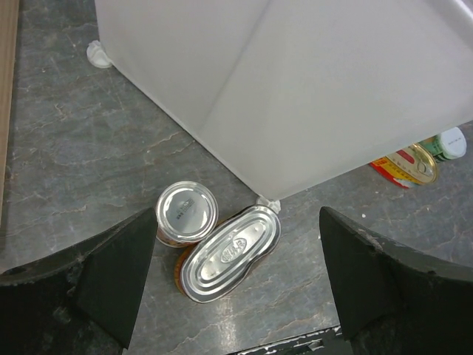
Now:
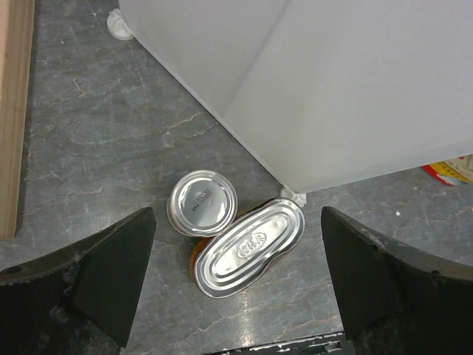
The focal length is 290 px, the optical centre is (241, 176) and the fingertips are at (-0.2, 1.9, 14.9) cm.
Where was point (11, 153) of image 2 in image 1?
out of view
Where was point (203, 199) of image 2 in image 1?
[186, 208]
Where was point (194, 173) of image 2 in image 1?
[177, 184]
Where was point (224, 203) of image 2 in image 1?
[206, 210]
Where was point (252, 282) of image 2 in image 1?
[236, 285]
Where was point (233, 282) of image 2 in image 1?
[218, 286]
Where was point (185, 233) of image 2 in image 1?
[171, 241]
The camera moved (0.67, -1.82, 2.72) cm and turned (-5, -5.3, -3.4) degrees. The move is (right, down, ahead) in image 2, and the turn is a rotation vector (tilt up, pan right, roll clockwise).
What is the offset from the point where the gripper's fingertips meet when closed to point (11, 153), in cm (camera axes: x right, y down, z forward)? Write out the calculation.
Same point in image 1: out of view, so can't triangulate
Depth by eye: about 27.8 cm
Right of the camera: about -22.4 cm
Down from the camera: about -2.3 cm
From the fingertips = (right, down, depth) - fingertips = (-22.4, -2.3, 27.8) - (-0.2, 1.9, 14.9) = (-22.2, -4.2, 12.9) cm
Between the fingers? no
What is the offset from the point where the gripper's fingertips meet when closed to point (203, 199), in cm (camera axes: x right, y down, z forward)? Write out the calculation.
Same point in image 1: (186, 208)
Lens distortion: small
Corrected for the turn = (186, 208) rotated by (5, 5.3, 3.4) degrees = (213, 180)
Shift in y = 180 - 199 = -19 px
Pixels from centre = 180 - 176 = 4 px
Depth = (focal length * move down - pixels from centre * move ahead) / shift = (290 * (-1.82) - 4 * 2.72) / (-19) = (-527.8 - 10.88) / (-19) = -538.68 / (-19) = 28.4 cm
Right of the camera = (x - centre x) * depth / focal length = (203 - 241) * 28.4 / 290 = -3.7 cm
Down from the camera = (y - centre y) * depth / focal length = (199 - 176) * 28.4 / 290 = 2.3 cm
From the fingertips = (right, down, depth) - fingertips = (-3.7, 2.3, 28.4) - (-0.2, 1.9, 14.9) = (-3.5, 0.4, 13.5) cm
Between the fingers? no
